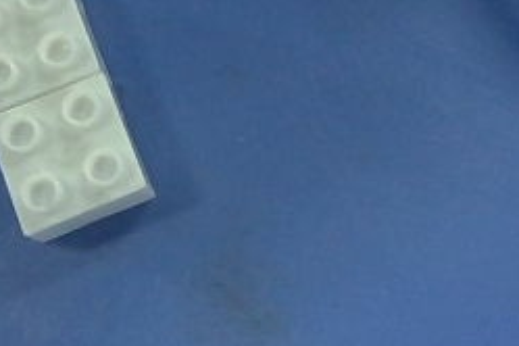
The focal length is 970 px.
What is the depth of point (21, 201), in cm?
23.5
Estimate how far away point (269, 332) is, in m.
0.246
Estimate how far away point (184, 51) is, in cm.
26.7
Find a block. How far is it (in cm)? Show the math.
Position in the image: (63, 146)
Edge pixels: (42, 97), (91, 219)
Apparent span = √((91 − 42)² + (219 − 97)²) = 131 px
Physical span ≈ 3.3 cm
Depth = focal length × physical span / apparent span = 970 × 3.3 / 131 = 24.4 cm
